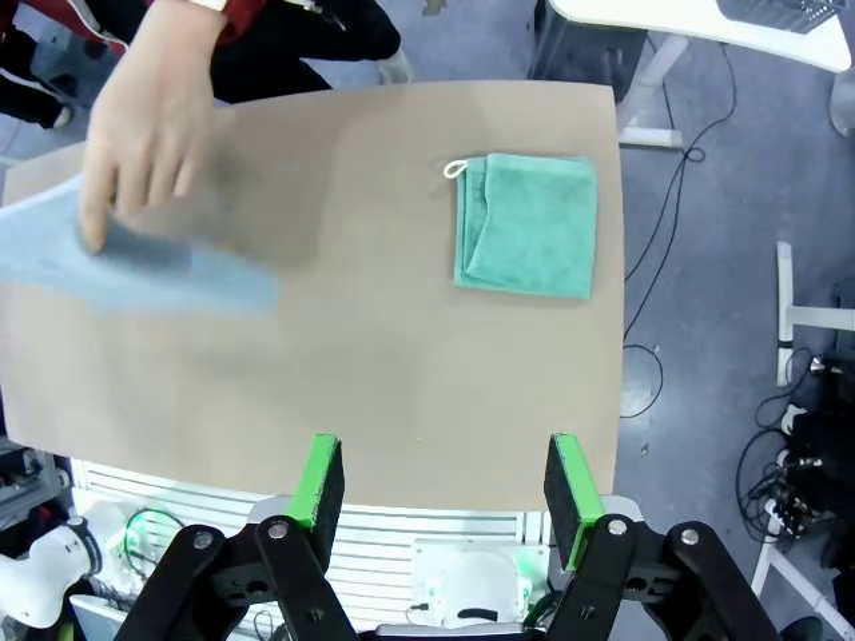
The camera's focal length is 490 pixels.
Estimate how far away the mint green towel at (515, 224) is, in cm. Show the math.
Actual size ≈ 17.6 cm
Opposite edges: (458, 222), (595, 229)
Apparent size = √((595 − 458)² + (229 − 222)²) = 137 px
Distance = focal length × actual size / apparent size = 490 × 17.6 / 137 = 62.9 cm
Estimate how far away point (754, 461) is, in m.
1.445
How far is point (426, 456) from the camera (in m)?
0.650
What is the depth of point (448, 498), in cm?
65.1
